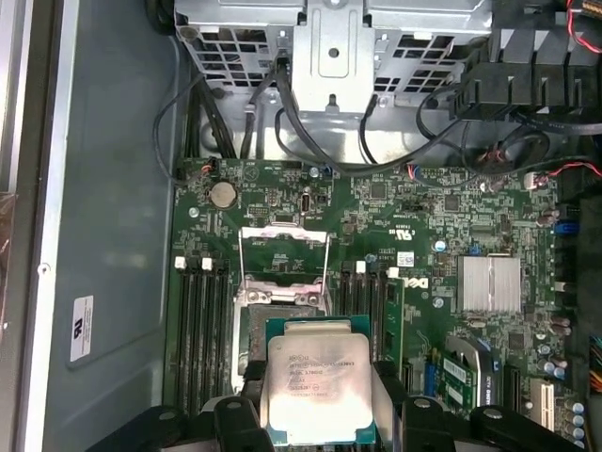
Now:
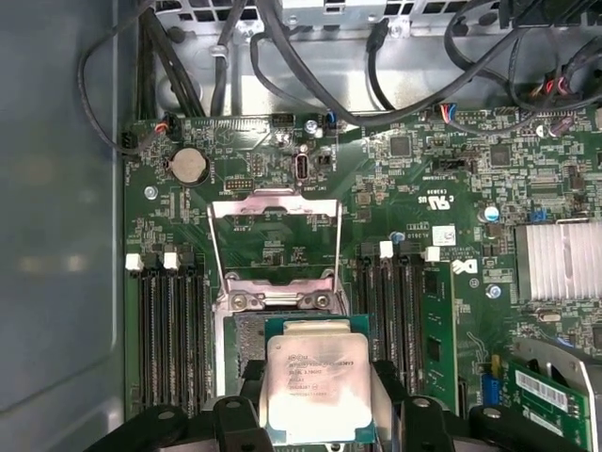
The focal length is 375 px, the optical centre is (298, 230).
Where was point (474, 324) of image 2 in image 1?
[423, 325]
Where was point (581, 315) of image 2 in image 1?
[501, 324]
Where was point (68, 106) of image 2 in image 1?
[147, 154]
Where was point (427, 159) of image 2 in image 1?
[398, 202]
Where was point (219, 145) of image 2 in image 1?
[246, 181]
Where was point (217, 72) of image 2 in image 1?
[247, 123]
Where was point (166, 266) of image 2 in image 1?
[203, 267]
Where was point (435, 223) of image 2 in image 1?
[399, 249]
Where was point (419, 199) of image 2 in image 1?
[390, 231]
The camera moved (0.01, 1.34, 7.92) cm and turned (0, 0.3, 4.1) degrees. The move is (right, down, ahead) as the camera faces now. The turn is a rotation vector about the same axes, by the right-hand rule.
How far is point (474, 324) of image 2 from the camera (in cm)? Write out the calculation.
Match in image 1: (423, 325)
Lens distortion: small
Without the rotation = (423, 325) rotated by (0, -0.3, -4.1) degrees = (427, 316)
Disparity in x = 427 - 474 = -47 px
Pixels from centre = 427 - 298 = 129 px
Depth = (focal length * move right - pixels from centre * move ahead) / disparity = (375 * 0.01 - 129 * 7.92) / (-47) = (3.75 - 1021.68) / (-47) = -1017.93 / (-47) = 21.7 cm
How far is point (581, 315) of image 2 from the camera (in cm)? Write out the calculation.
Match in image 1: (501, 324)
Lens distortion: small
Without the rotation = (501, 324) rotated by (0, -0.3, -4.1) degrees = (505, 309)
Disparity in x = 505 - 581 = -76 px
Pixels from centre = 505 - 298 = 207 px
Depth = (focal length * move right - pixels from centre * move ahead) / disparity = (375 * 0.01 - 207 * 7.92) / (-76) = (3.75 - 1639.44) / (-76) = -1635.69 / (-76) = 21.5 cm
